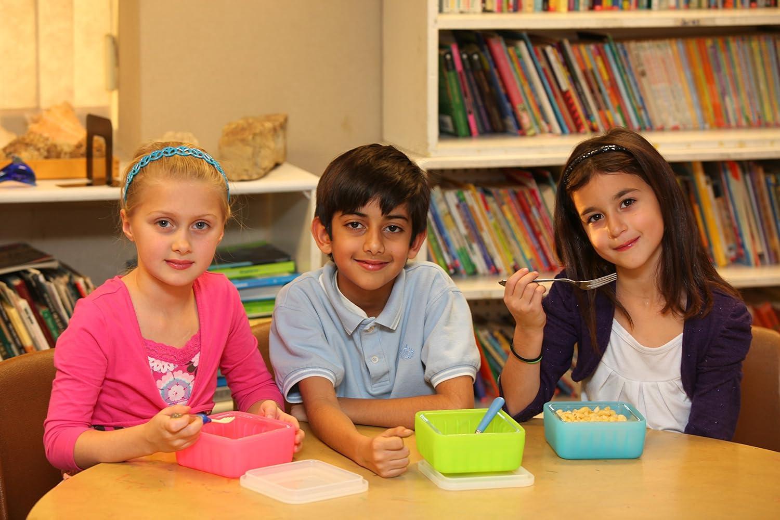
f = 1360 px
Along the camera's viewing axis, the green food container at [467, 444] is 1.74 m out.
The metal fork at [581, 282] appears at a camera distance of 2.19 m.
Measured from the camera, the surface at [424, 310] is 2.18 m away.
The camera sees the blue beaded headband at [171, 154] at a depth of 2.03 m.
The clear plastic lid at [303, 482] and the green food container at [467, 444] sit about 0.21 m from each other.
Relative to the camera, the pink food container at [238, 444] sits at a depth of 1.74 m.
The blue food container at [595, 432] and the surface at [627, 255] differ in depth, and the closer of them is the blue food container at [595, 432].
